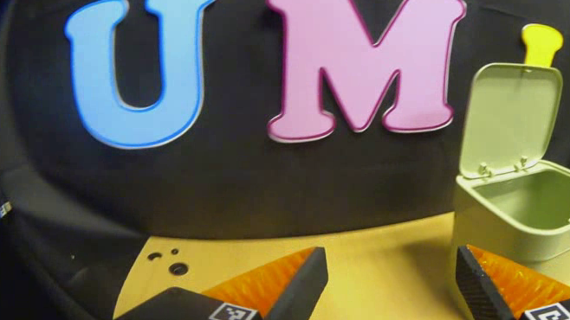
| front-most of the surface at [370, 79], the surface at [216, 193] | the surface at [370, 79] |
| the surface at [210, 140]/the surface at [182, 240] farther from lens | the surface at [182, 240] |
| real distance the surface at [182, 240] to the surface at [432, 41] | 81.1 cm |
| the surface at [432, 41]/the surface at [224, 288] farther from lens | the surface at [432, 41] |
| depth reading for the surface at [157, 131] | 48.5 cm |
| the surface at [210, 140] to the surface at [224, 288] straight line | 42.7 cm |
